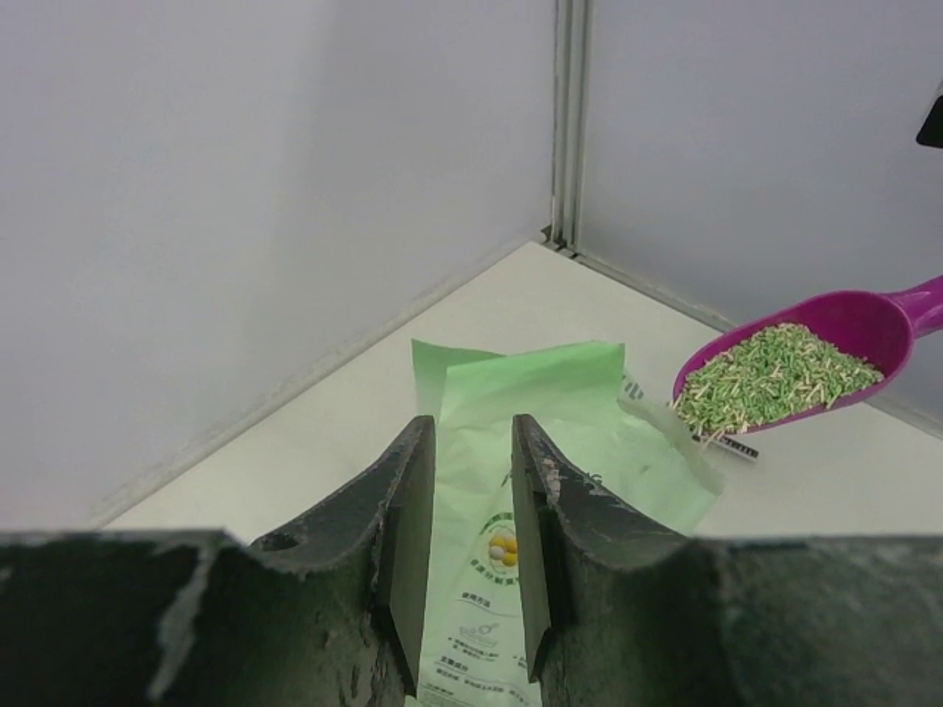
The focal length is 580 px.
### In a straight line, is the scoop handle at (918, 305) more than 0.6 metres from where the gripper's fingertips are? Return a boolean.
false

### Express, in the camera's frame, the shift needed to bring the scoop handle at (918, 305) to the location of the magenta scoop at (875, 327): left/right, up/down, forward/back.
left: 0.016 metres, down: 0.011 metres, forward: 0.008 metres

